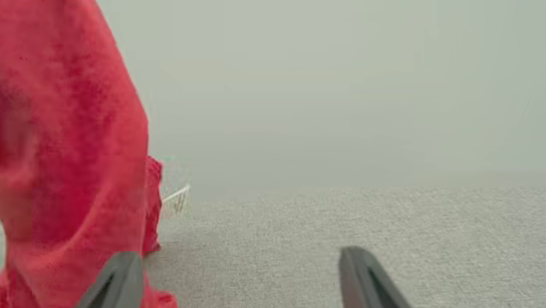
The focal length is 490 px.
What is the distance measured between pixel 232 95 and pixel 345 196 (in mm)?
358

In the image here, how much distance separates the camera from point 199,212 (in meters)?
0.428

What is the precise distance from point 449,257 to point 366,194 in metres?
0.115

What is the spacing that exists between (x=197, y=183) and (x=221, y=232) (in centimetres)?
41.5

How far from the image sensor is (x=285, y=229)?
0.391m

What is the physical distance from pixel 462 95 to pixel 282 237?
529 millimetres

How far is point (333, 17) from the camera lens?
28.98 inches

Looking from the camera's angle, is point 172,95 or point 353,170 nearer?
point 172,95

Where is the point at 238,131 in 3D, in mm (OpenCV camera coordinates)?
(-54, -34, 778)

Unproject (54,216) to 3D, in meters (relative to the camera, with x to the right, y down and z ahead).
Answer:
(-0.081, 0.023, 0.176)

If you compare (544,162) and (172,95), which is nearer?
(172,95)

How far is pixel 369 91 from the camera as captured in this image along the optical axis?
0.782 m

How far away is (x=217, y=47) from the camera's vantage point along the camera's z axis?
0.730 metres

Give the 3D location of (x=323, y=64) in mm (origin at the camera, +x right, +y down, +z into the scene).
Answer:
(72, -128, 758)

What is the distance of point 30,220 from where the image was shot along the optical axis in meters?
0.174

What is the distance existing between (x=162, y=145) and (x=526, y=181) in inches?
19.77

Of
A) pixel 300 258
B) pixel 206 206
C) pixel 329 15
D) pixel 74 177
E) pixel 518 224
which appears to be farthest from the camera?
pixel 329 15

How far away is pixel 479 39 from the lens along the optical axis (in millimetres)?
774

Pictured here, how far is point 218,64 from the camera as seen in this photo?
738 mm

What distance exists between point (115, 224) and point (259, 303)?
0.490ft

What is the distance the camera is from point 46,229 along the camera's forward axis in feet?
0.577

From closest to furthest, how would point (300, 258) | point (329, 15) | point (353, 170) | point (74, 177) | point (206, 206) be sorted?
point (74, 177)
point (300, 258)
point (206, 206)
point (329, 15)
point (353, 170)

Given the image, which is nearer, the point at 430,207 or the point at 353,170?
the point at 430,207
